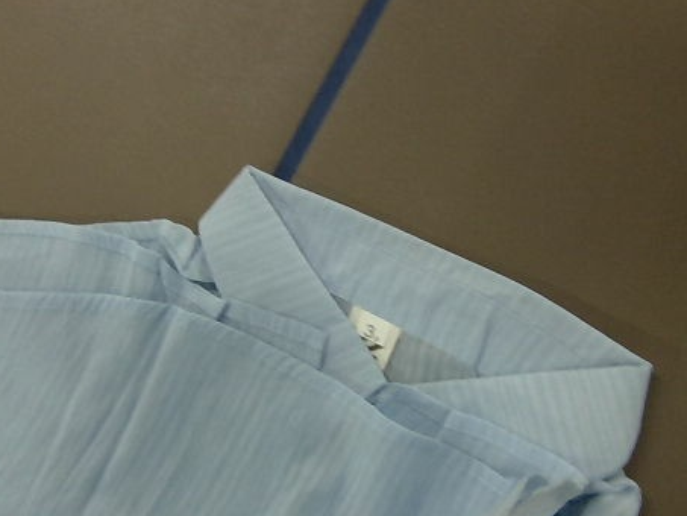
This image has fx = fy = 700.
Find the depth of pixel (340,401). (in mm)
about 321 millimetres
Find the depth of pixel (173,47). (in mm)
about 356 millimetres
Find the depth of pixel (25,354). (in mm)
about 357 millimetres
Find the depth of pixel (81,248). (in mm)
about 355 millimetres
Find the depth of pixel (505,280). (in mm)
about 309 millimetres
